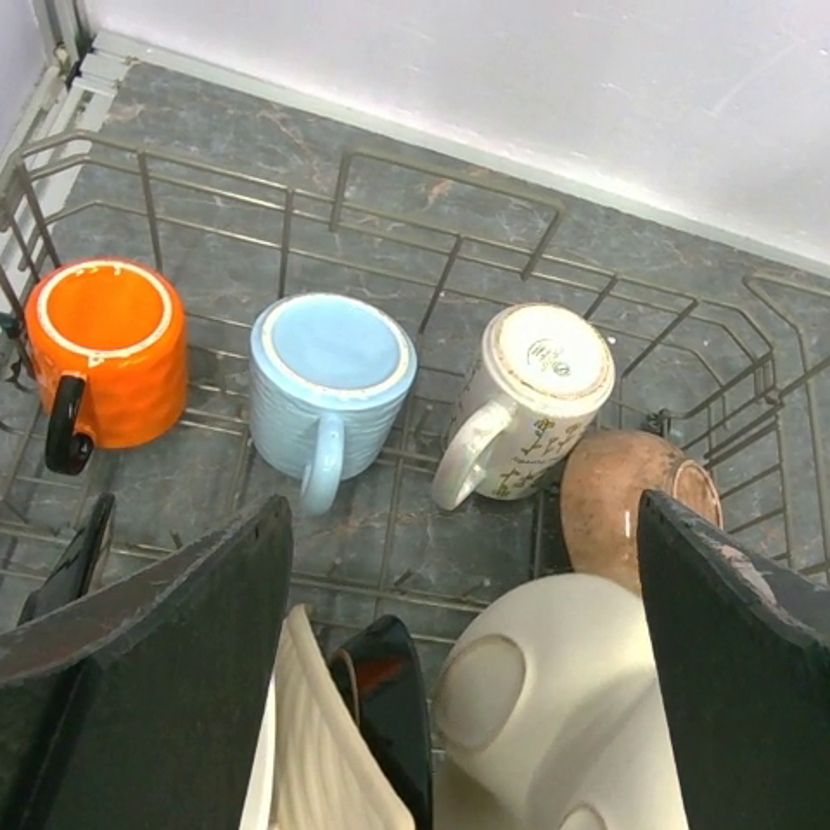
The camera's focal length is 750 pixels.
If a detector's box slid from the ribbed glossy orange mug at pixel (106, 312) onto the white patterned mug at pixel (538, 384) by mistake, did it slide left or right?
[A] left
[B] right
=> B
Seen from the camera, does reaching the ribbed glossy orange mug at pixel (106, 312) from its right put the hand between the smooth light-blue mug at pixel (334, 362) and the ribbed glossy orange mug at pixel (106, 312)?
[A] no
[B] yes
=> B
To widen the gap between the smooth light-blue mug at pixel (334, 362) and the white patterned mug at pixel (538, 384) by nudging only the white patterned mug at pixel (538, 384), which side of the white patterned mug at pixel (538, 384) do you touch, right or left, in the camera's view?
[A] left
[B] right
=> A
